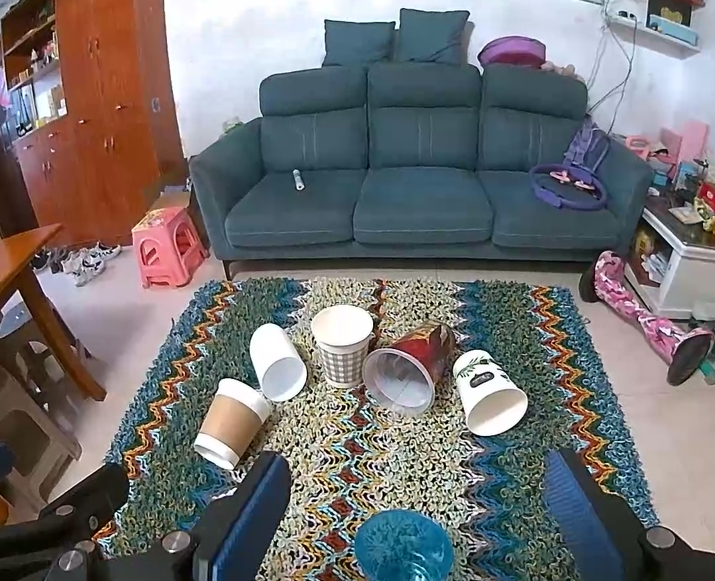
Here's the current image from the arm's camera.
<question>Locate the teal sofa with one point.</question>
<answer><419, 171></answer>
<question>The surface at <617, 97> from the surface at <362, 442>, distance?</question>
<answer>242.9cm</answer>
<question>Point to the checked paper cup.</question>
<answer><341, 345></answer>
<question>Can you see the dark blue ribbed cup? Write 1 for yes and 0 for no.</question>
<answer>0</answer>
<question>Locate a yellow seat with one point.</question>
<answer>No yellow seat visible</answer>
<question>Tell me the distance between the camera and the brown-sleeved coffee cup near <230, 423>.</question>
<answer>40.2cm</answer>
